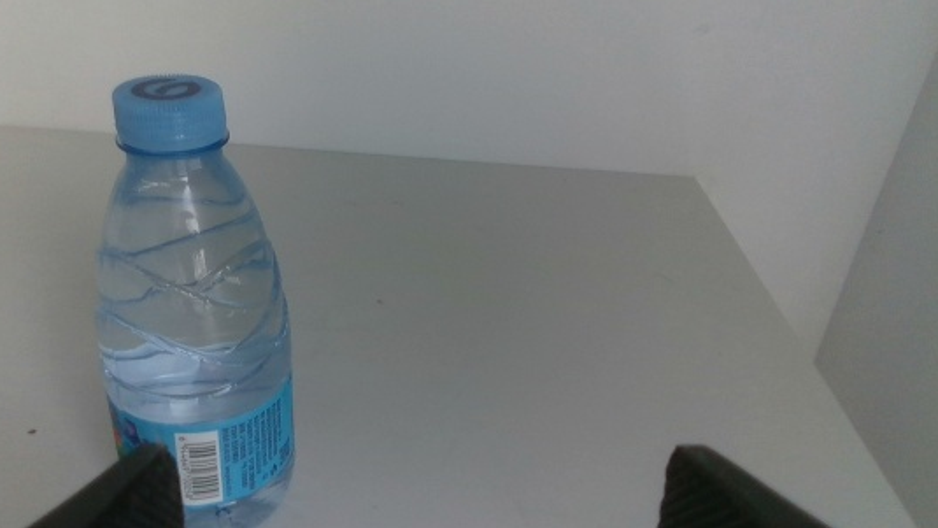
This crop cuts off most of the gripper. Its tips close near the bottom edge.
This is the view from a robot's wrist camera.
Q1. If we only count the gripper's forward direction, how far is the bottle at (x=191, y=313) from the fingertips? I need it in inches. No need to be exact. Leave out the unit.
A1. 5

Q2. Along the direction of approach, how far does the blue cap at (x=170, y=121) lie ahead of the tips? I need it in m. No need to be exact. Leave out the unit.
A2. 0.11

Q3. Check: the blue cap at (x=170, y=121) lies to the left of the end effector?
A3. Yes

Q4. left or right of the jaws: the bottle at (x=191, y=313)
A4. left

